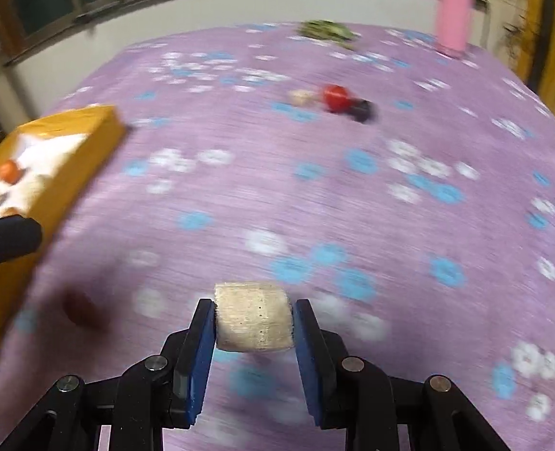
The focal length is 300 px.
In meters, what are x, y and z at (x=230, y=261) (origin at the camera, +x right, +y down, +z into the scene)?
(-0.030, 0.023, 0.183)

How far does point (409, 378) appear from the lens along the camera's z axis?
130mm

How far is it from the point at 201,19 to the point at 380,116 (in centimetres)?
119.6

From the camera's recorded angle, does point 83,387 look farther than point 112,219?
No

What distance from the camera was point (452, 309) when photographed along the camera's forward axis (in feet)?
0.497

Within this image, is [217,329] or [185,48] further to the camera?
[185,48]

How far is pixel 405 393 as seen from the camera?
2.77 inches

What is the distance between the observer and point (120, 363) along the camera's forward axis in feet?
0.465

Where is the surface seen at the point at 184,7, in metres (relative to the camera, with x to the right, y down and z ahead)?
(-0.384, -0.974, 1.005)

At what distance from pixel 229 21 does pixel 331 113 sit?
1128mm

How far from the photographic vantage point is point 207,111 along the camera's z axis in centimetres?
30.8

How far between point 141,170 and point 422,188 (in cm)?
24.4

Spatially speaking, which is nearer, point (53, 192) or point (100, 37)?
point (53, 192)

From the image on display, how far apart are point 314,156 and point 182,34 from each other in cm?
54.9

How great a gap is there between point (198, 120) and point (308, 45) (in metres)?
0.277

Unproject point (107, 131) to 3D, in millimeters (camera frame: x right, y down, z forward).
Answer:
(-177, -101, 265)

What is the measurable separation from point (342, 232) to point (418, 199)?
0.232 feet

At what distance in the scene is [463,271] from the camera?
16.6 centimetres

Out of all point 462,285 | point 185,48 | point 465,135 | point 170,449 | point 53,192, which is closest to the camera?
point 170,449

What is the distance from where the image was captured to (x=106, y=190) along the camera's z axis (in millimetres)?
238

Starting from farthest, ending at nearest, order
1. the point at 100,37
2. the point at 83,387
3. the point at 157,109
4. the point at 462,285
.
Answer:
the point at 100,37
the point at 157,109
the point at 462,285
the point at 83,387

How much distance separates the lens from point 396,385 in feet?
0.244

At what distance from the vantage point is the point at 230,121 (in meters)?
0.287
